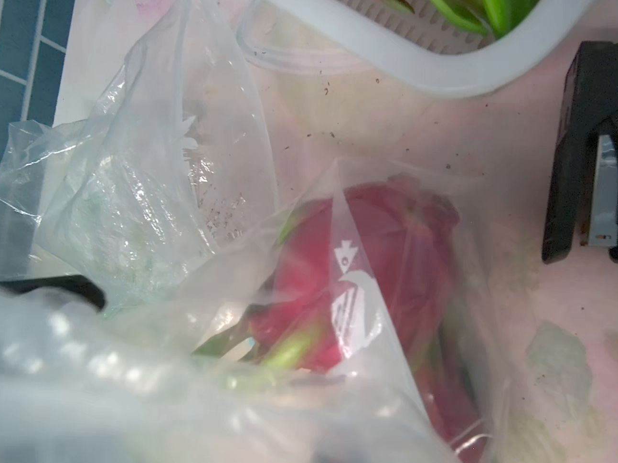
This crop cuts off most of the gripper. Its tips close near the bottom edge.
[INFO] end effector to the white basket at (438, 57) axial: 80 millimeters
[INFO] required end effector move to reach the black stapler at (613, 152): 138 millimeters right / 67 millimeters up / 105 millimeters forward
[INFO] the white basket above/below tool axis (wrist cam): 102 millimeters up
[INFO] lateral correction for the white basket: 40 millimeters right
